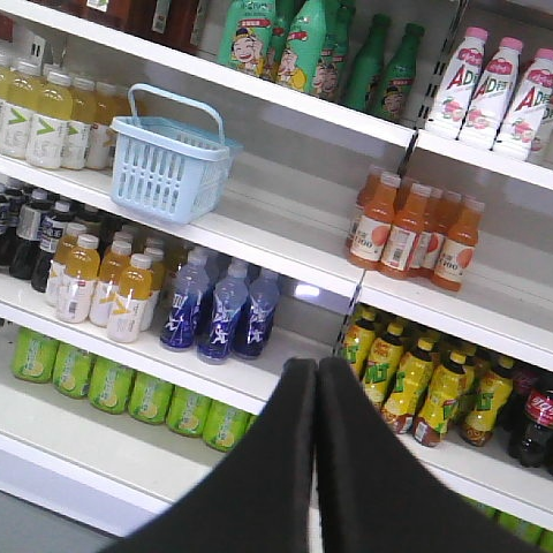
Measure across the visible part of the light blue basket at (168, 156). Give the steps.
True span: about 22.9 cm
Endpoints: (117, 139), (227, 176)
Span in pixels = sqrt((227 - 117)^2 + (176 - 139)^2) = 116 px
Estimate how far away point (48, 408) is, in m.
1.301
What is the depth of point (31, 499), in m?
1.232
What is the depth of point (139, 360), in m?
1.157
